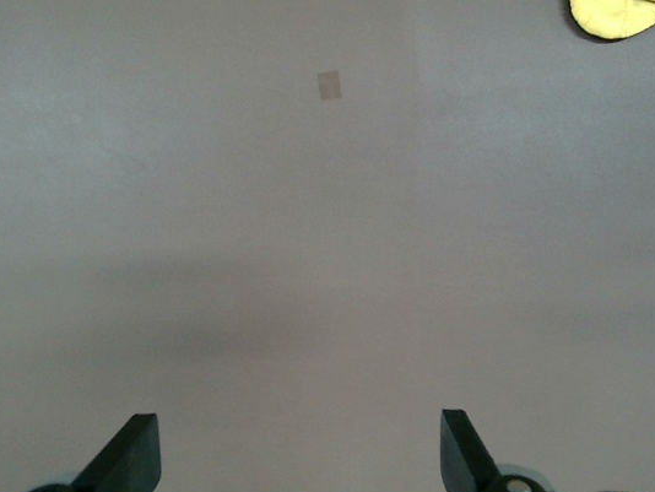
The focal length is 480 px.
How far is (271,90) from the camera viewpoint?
0.53 meters

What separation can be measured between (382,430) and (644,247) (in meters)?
0.37

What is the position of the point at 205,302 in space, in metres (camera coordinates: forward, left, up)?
(0.570, 0.145, -0.067)

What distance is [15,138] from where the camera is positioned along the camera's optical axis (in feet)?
1.82

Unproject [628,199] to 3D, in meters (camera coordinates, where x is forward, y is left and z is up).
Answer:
(0.526, -0.339, 0.052)

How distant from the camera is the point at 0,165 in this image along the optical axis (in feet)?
1.83

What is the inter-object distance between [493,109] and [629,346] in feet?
1.05

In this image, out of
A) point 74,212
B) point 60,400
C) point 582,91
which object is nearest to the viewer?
point 582,91

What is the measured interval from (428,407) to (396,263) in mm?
183

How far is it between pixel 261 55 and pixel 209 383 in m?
0.39

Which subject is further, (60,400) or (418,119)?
(60,400)

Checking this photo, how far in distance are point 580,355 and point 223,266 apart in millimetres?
433

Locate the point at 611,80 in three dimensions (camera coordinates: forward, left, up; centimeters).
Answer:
(50.9, -31.0, 18.1)

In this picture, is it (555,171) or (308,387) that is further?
(308,387)

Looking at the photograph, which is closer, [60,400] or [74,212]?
[74,212]

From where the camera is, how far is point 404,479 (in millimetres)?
589

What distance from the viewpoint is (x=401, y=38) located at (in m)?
0.52

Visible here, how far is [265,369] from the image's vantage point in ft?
1.90

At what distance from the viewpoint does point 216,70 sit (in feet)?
1.74

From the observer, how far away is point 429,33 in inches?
20.20

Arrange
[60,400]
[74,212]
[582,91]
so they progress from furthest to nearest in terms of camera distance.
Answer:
[60,400], [74,212], [582,91]

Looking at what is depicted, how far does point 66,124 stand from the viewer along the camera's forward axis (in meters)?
0.55

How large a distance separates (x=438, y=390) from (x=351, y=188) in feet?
0.86
